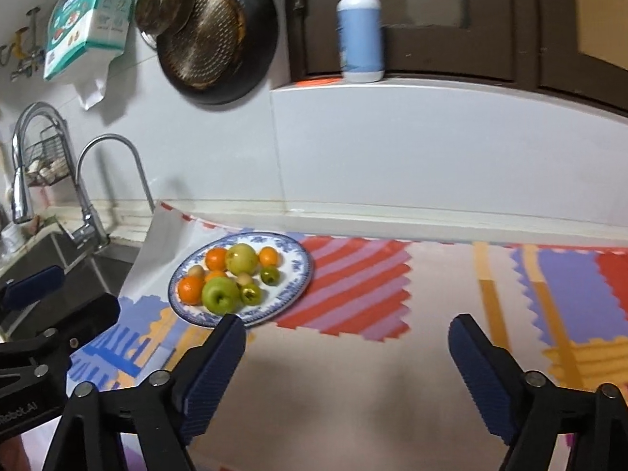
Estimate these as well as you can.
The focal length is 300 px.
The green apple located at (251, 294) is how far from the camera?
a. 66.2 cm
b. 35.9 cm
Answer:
b. 35.9 cm
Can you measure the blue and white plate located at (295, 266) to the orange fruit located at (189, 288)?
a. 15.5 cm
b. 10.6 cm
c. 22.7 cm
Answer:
a. 15.5 cm
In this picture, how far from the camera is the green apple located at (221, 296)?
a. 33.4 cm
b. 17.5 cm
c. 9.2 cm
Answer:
a. 33.4 cm
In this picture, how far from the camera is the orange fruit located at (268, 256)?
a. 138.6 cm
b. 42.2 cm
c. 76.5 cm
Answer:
b. 42.2 cm
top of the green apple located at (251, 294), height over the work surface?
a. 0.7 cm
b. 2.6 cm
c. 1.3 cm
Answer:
b. 2.6 cm
